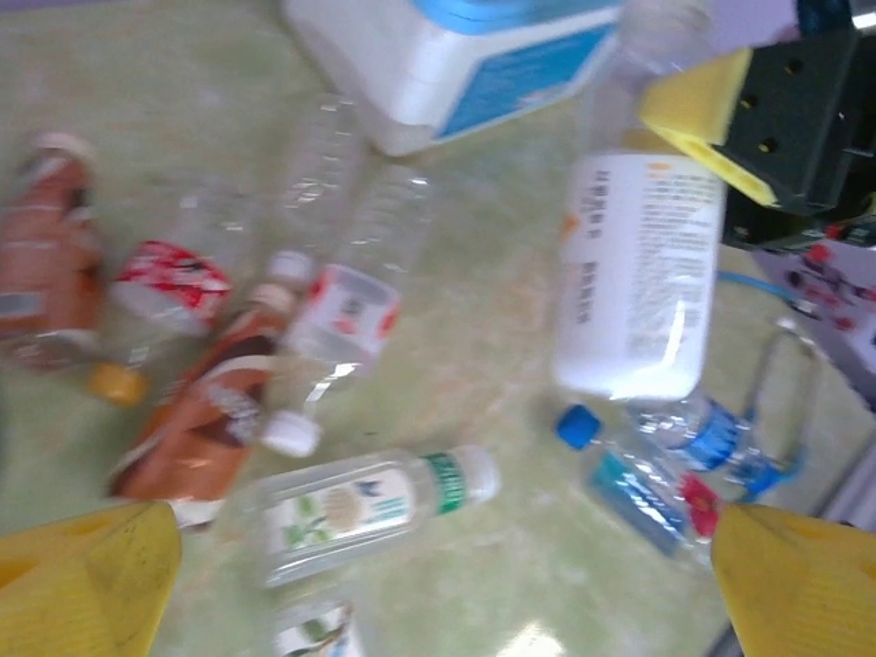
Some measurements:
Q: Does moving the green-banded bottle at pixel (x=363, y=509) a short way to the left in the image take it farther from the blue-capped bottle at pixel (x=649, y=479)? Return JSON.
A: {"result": "yes"}
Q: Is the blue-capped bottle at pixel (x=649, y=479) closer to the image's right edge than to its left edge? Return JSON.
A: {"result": "yes"}
